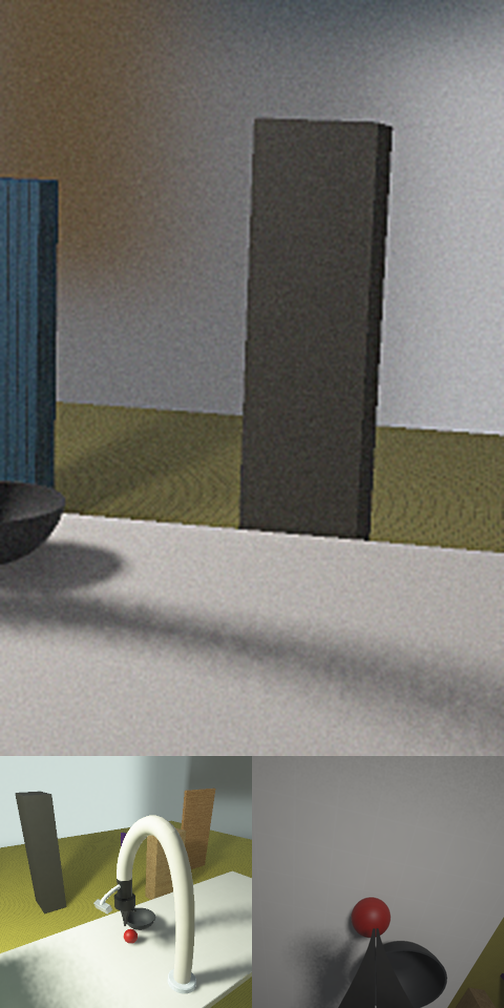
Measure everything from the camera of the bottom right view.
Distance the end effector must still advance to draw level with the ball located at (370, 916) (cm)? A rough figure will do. 3
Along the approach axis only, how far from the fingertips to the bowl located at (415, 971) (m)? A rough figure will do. 0.07
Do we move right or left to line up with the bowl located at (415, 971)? right
